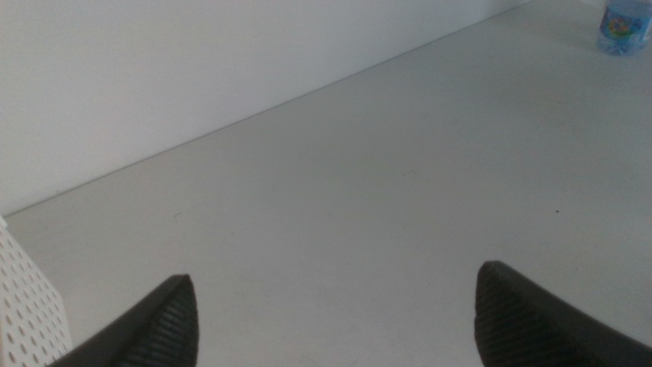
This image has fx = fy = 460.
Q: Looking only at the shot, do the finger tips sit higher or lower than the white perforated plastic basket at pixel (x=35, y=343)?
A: Higher.
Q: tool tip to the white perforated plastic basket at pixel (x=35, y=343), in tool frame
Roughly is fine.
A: 0.23 m left, 0.17 m down, 0.19 m forward.
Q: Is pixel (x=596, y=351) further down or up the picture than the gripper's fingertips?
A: Down.
